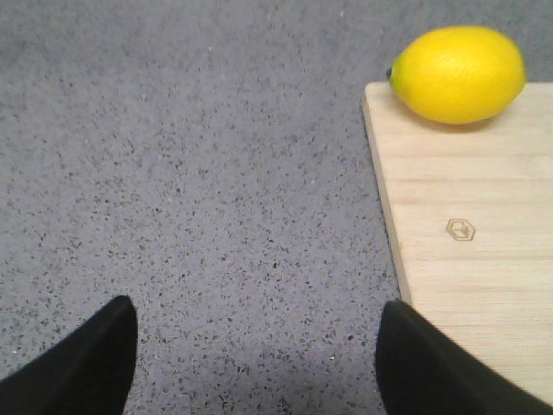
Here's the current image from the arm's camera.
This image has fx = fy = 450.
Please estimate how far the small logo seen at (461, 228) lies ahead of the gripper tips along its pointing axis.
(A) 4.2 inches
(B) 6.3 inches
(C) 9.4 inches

B

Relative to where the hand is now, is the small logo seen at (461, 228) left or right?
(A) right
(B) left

A

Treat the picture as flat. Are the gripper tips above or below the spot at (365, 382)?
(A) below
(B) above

B

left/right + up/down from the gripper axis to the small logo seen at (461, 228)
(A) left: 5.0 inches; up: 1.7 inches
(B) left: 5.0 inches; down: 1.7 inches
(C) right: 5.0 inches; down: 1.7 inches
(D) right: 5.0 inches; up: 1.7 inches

C

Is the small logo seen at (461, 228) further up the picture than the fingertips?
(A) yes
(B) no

A

